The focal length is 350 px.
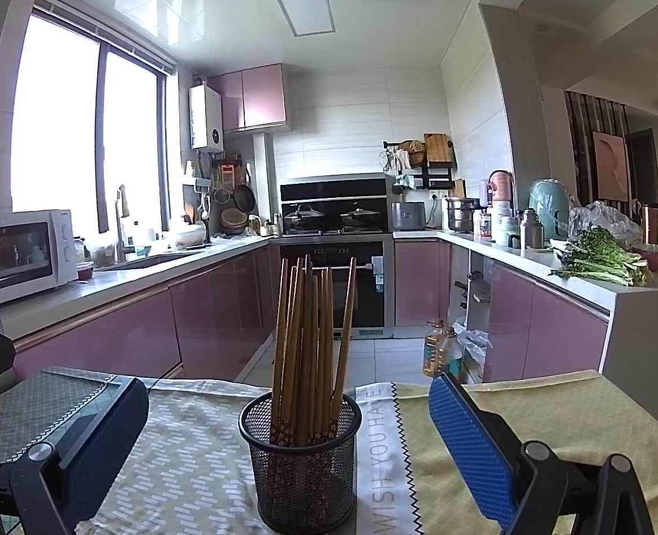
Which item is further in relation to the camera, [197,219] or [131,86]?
[197,219]

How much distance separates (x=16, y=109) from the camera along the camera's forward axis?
0.95m

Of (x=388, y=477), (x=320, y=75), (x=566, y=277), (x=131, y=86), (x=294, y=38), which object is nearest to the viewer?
(x=388, y=477)

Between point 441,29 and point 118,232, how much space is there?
2540 millimetres

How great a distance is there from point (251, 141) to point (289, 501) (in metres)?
3.13

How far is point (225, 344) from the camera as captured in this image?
1723 mm

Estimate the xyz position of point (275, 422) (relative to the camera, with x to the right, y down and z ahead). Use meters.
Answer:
(-0.040, 0.122, 0.252)

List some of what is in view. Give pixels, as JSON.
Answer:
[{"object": "black mesh holder", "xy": [300, 464]}]

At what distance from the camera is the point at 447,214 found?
2.32 meters

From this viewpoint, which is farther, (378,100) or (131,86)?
(378,100)

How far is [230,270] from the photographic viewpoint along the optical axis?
1.86 metres

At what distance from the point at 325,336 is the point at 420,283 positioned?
2322mm

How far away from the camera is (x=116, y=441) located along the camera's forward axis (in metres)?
0.07

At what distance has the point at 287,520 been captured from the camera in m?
0.21

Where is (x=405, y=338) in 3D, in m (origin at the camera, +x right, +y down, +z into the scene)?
(0.590, 0.532, 2.565)

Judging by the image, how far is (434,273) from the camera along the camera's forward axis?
2.48 metres

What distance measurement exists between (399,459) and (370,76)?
3181 millimetres

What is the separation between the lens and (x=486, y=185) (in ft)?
6.21
